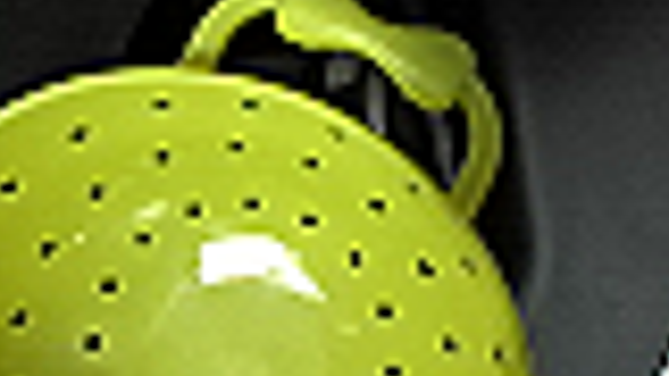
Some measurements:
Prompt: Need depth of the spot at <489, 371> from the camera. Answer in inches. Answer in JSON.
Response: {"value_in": 5}

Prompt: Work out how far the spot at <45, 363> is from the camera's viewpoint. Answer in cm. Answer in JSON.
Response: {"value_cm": 16}

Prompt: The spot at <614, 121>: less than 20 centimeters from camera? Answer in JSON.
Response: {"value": false}

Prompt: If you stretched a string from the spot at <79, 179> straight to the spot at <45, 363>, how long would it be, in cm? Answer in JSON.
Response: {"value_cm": 4}

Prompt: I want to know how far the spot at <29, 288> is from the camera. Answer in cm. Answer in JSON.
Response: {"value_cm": 15}

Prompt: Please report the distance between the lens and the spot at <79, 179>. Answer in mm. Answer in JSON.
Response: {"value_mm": 147}

